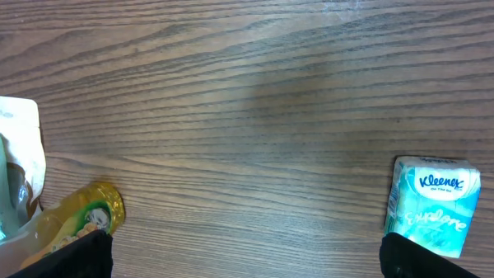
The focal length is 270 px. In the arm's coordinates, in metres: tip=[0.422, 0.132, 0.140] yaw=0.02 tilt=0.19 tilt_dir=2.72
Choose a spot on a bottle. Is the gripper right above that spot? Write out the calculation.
Bottle: at (79, 216)
Going straight down, the gripper lands at: (282, 131)
Gap right in the picture ≈ -0.177 m
Gap up in the picture ≈ -0.076 m
Picture right, in the arm's axes = (cos(yaw), sin(yaw)) = (cos(0.02), sin(0.02)) = (1.000, 0.020)
Picture up, in the arm's axes = (-sin(yaw), cos(yaw)) = (-0.020, 1.000)
Move = gap right · picture right + gap up · picture up = -0.177 · (1.000, 0.020) + (-0.076) · (-0.020, 1.000) = (-0.175, -0.080) m
Goal = tip + move = (0.422, 0.132) + (-0.175, -0.080) = (0.247, 0.052) m
Distance to move = √((-0.175)² + (-0.080)²) = 0.192 m
Lined up (within 0.02 m)? 0.192 ≥ 0.02, so no
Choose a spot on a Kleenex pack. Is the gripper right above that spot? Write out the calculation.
Kleenex pack: at (432, 201)
Going straight down, the gripper lands at: (282, 131)
Gap right in the picture ≈ 0.112 m
Gap up in the picture ≈ -0.035 m
Picture right, in the arm's axes = (cos(yaw), sin(yaw)) = (cos(0.02), sin(0.02)) = (1.000, 0.020)
Picture up, in the arm's axes = (-sin(yaw), cos(yaw)) = (-0.020, 1.000)
Move = gap right · picture right + gap up · picture up = 0.112 · (1.000, 0.020) + (-0.035) · (-0.020, 1.000) = (0.113, -0.033) m
Goal = tip + move = (0.422, 0.132) + (0.113, -0.033) = (0.535, 0.099) m
Distance to move = √(0.113² + (-0.033)²) = 0.118 m
Lined up (within 0.02 m)? 0.118 ≥ 0.02, so no
